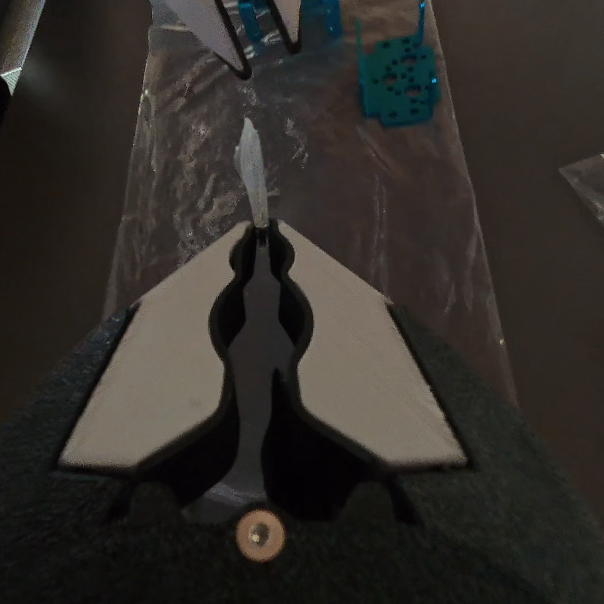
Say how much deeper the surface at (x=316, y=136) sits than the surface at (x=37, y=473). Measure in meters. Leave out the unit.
0.152
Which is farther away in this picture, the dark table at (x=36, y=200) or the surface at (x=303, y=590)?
dark table at (x=36, y=200)
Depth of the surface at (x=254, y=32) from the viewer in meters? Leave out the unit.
0.240
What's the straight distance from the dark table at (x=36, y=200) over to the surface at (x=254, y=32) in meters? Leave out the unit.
0.169
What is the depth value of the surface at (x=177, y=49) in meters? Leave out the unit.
0.258
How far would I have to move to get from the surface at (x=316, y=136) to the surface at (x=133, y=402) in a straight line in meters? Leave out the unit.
0.179
